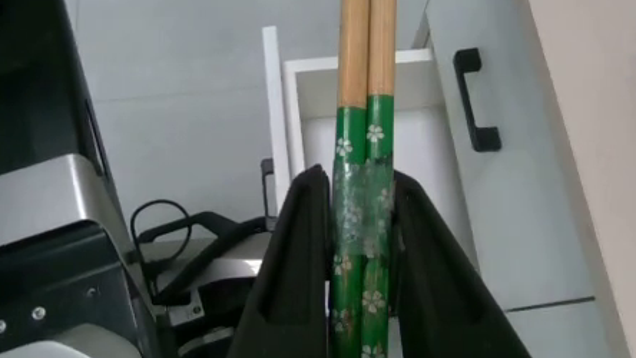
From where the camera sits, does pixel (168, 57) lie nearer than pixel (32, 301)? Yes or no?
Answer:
No.
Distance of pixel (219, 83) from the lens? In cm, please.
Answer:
115.3
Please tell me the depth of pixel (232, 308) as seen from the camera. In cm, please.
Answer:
80.1
